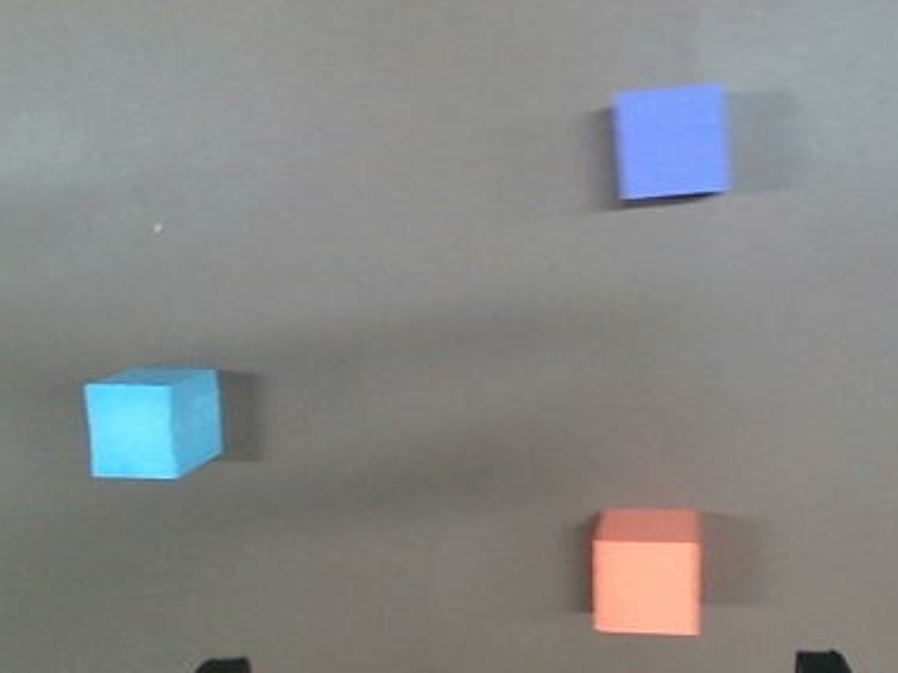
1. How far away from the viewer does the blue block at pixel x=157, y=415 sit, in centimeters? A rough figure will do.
58 centimeters
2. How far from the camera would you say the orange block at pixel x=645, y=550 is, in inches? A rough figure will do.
22 inches
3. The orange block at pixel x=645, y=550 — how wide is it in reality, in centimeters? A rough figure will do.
7 centimeters
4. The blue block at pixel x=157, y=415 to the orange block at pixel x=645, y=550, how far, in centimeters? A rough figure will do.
32 centimeters
